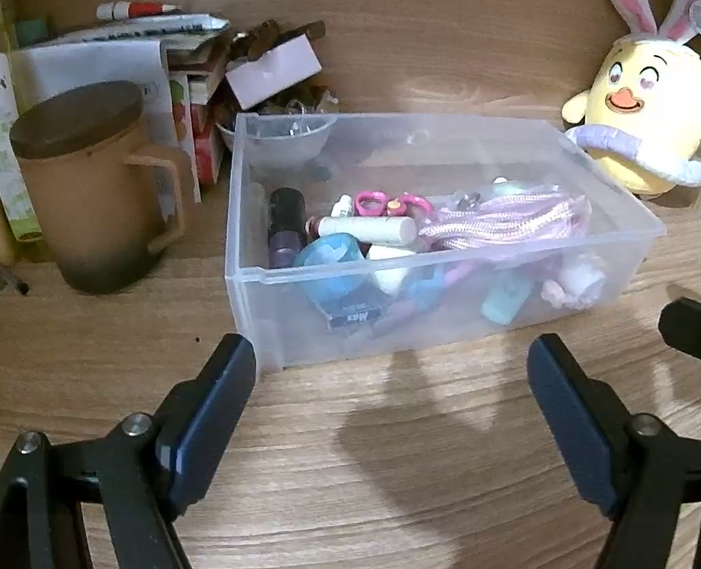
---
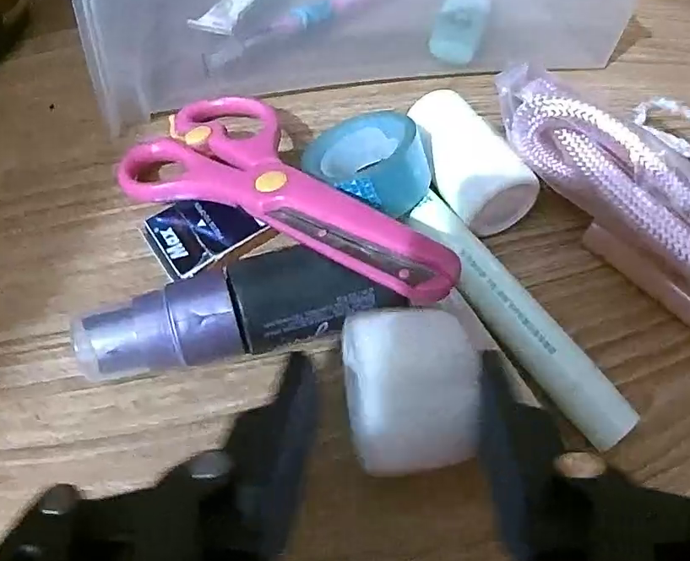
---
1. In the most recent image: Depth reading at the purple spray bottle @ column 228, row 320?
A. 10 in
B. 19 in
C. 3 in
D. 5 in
D. 5 in
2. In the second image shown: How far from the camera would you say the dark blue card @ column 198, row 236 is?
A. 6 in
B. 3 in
A. 6 in
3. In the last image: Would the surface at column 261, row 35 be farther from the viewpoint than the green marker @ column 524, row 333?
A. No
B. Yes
B. Yes
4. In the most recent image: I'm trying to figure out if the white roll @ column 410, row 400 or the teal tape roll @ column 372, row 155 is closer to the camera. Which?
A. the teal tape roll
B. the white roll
B. the white roll
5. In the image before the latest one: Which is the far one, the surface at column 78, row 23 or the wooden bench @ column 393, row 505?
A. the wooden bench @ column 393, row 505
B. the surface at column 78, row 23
B. the surface at column 78, row 23
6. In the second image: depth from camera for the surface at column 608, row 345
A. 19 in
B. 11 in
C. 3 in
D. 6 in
D. 6 in
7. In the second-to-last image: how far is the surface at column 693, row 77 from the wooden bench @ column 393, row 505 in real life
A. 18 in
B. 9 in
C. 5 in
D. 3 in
A. 18 in
